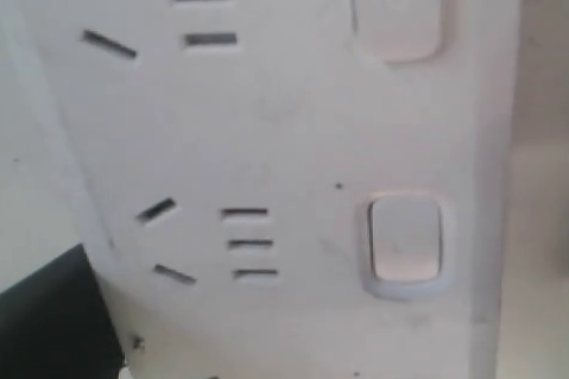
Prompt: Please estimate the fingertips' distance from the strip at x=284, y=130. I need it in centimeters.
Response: The gap is 5 centimeters.

